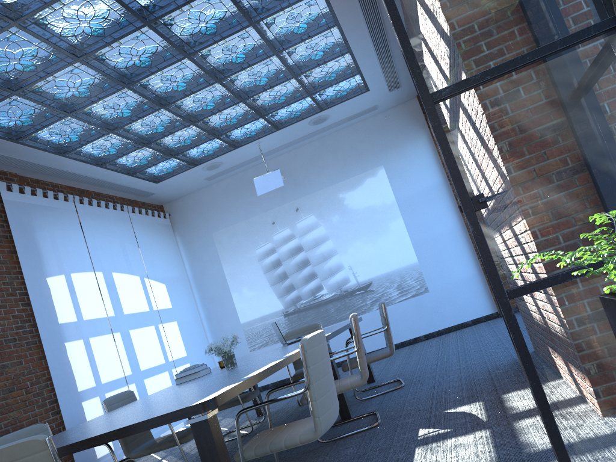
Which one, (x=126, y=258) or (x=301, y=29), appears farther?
(x=126, y=258)

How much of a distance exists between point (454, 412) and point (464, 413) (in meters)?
0.13

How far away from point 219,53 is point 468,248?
529 cm

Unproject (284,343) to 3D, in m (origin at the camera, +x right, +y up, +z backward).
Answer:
(-0.25, -0.97, -5.71)

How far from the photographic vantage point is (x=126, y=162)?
7821 millimetres

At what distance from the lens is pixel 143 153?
773cm

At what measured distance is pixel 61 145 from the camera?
6.64 meters

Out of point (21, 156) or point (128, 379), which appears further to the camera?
point (128, 379)

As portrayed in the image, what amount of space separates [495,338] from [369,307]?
2.89 m

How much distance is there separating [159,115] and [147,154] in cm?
122

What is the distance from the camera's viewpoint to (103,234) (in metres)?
8.14

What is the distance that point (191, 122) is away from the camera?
284 inches

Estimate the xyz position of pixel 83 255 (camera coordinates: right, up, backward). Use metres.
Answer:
(-3.16, -0.05, -7.51)

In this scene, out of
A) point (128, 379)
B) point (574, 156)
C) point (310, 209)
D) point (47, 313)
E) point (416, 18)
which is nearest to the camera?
point (574, 156)

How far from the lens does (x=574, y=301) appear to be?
2.00 m

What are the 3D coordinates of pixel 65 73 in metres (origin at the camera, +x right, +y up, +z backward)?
(-2.36, 1.74, -5.19)

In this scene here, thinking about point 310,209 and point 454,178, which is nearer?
point 454,178

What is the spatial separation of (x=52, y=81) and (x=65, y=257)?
267cm

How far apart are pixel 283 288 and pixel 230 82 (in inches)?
169

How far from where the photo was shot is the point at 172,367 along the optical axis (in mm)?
8625

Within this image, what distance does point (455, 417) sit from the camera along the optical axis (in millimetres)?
3849

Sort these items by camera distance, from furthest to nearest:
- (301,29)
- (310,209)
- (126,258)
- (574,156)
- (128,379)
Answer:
1. (310,209)
2. (126,258)
3. (128,379)
4. (301,29)
5. (574,156)

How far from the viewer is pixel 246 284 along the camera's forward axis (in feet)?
32.7
